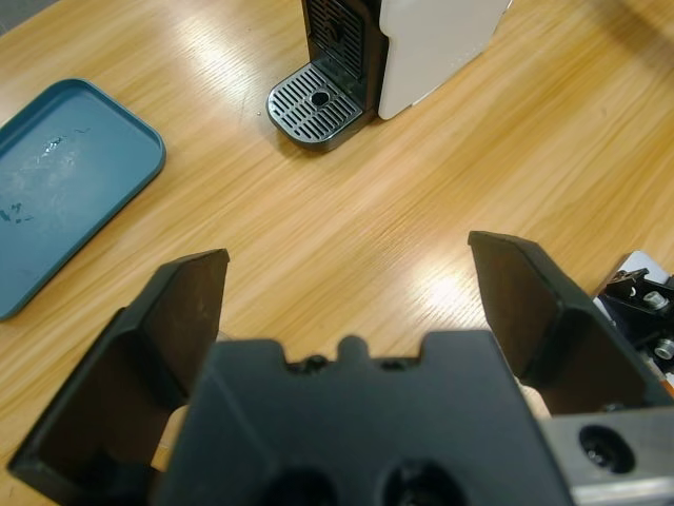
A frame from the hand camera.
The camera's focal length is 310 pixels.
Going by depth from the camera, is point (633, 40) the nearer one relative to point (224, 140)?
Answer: no
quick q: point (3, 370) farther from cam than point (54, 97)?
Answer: no
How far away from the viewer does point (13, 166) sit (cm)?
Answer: 30.9 centimetres
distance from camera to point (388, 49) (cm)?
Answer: 25.5 centimetres
